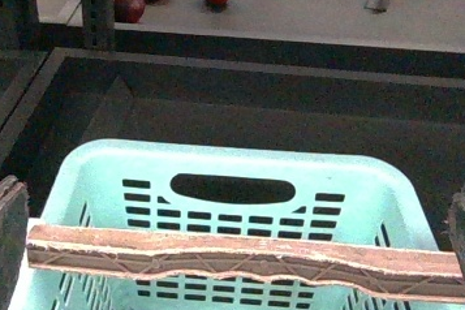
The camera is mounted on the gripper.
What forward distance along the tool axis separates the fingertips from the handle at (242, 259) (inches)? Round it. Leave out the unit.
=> 3
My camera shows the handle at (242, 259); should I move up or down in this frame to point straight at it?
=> down
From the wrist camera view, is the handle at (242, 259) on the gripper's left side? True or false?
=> False
